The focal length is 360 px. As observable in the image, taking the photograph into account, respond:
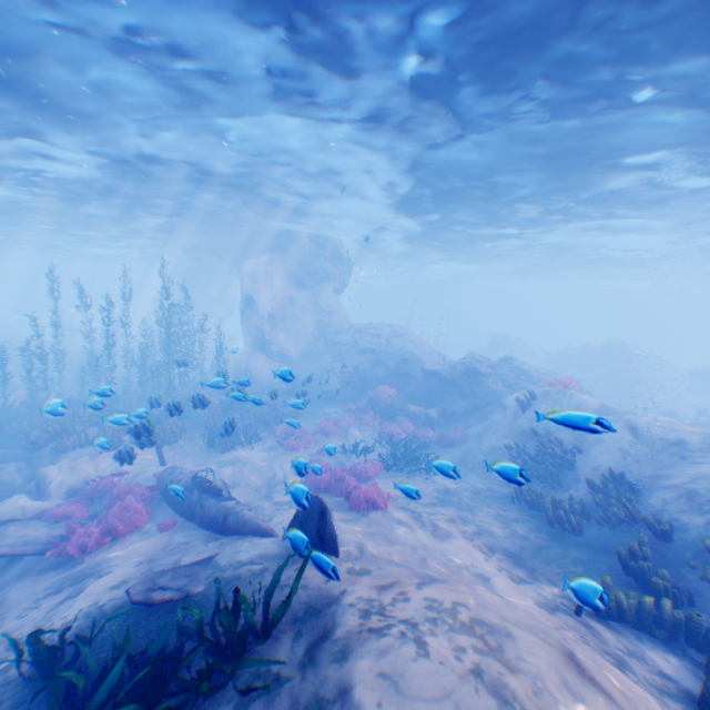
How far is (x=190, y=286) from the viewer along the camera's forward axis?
37.4 metres

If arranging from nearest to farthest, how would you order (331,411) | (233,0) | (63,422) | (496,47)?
1. (233,0)
2. (496,47)
3. (63,422)
4. (331,411)

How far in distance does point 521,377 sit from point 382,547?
16558mm

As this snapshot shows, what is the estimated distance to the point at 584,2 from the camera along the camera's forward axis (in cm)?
730

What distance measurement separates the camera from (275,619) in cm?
376

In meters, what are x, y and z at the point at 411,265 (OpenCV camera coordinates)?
(7.27, -11.59, 46.06)

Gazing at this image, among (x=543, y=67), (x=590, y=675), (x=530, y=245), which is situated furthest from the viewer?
(x=530, y=245)

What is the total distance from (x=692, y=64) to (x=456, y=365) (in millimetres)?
13685

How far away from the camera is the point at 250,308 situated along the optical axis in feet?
84.3

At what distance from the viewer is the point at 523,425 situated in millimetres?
14734

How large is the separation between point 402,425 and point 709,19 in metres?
16.1

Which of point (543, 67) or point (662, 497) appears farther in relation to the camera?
point (543, 67)

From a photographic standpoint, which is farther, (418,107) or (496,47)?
(418,107)

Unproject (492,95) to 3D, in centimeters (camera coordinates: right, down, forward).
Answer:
(403, -763, 1045)

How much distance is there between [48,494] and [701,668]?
54.4ft

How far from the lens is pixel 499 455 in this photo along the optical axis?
47.0ft

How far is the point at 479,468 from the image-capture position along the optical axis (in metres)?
14.4

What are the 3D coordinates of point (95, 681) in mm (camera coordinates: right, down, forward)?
(-2785, 3512, 3816)

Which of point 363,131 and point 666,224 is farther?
point 666,224

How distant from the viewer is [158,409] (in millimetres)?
17578

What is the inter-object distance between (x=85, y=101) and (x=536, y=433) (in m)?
19.4

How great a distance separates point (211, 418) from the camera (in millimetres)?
18562

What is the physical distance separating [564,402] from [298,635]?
14.1m
